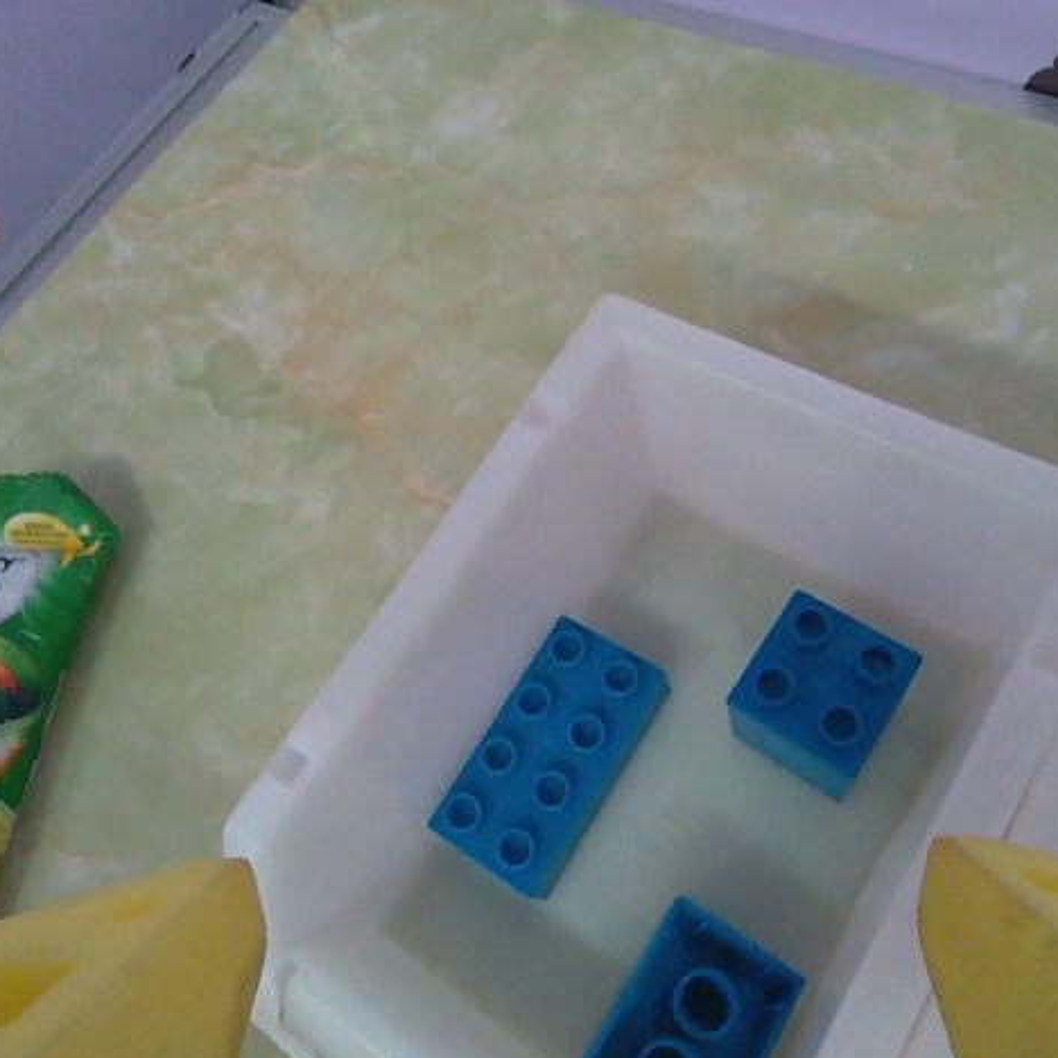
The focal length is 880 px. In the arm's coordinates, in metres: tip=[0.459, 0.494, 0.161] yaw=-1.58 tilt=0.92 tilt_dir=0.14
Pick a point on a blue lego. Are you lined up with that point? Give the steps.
Blue lego: pixel (704, 1007)
Going straight down, the gripper lands at: (695, 939)
Offset right in the image ≈ 0.000 m
Offset up in the image ≈ -0.014 m
Image right, in the arm's axes = (cos(yaw), sin(yaw)) = (cos(-1.58), sin(-1.58)) = (-0.009, -1.000)
Image up, in the arm's axes = (-sin(yaw), cos(yaw)) = (1.000, -0.009)
Move = offset right * image right + offset up * image up = 0.000 * (-0.009, -1.000) + (-0.014) * (1.000, -0.009) = (-0.014, 0.000) m
New position = tip + move = (0.459, 0.494) + (-0.014, 0.000) = (0.445, 0.494) m
Length of the move = sqrt((-0.014)^2 + 0.000^2) = 0.014 m
Lined up (within 0.02 m)? 0.014 < 0.02, so yes
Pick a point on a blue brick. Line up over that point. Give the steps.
Blue brick: pixel (523, 803)
Going straight down, the gripper lands at: (695, 939)
Offset right in the image ≈ -0.039 m
Offset up in the image ≈ 0.032 m
Image right, in the arm's axes = (cos(yaw), sin(yaw)) = (cos(-1.58), sin(-1.58)) = (-0.009, -1.000)
Image up, in the arm's axes = (-sin(yaw), cos(yaw)) = (1.000, -0.009)
Move = offset right * image right + offset up * image up = -0.039 * (-0.009, -1.000) + 0.032 * (1.000, -0.009) = (0.032, 0.039) m
New position = tip + move = (0.459, 0.494) + (0.032, 0.039) = (0.491, 0.533) m
Length of the move = sqrt(0.032^2 + 0.039^2) = 0.050 m
Already lined up (within 0.02 m)? 0.050 >= 0.02, so no
